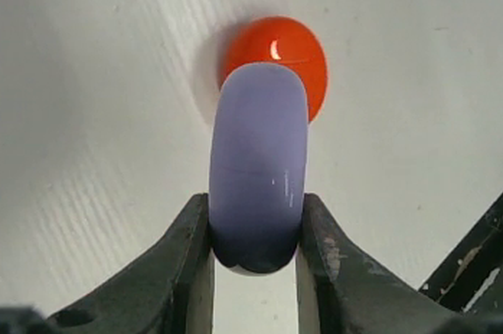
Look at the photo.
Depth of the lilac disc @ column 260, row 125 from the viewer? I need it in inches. Maybe 4.4 in.
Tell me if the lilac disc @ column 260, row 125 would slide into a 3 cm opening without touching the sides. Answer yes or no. yes
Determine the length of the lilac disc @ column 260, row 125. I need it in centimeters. It measures roughly 4.4 cm.
